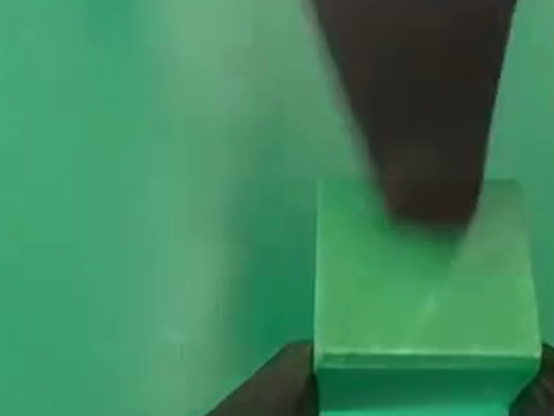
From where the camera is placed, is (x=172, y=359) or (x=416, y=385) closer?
(x=416, y=385)

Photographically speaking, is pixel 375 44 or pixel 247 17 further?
pixel 247 17

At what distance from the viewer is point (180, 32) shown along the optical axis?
0.302 metres

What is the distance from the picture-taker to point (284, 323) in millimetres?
240

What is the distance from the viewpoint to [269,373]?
0.294 ft

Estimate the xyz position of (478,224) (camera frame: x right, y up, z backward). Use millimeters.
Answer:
(29, -2, -94)

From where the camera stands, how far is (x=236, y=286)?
9.67 inches

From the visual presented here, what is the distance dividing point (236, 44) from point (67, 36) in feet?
0.228

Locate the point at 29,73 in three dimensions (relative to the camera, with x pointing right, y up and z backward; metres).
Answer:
(-0.097, 0.053, -0.285)

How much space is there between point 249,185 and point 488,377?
18.7 cm

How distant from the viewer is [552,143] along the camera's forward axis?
29.0cm

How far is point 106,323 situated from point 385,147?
17.4 centimetres

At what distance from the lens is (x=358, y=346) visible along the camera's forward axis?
0.085 meters

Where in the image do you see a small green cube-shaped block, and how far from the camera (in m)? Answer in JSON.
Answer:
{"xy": [428, 296], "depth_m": 0.088}

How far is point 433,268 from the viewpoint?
0.090m

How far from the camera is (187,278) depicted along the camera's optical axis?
246 mm

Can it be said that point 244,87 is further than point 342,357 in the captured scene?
Yes

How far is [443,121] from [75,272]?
18.7 cm
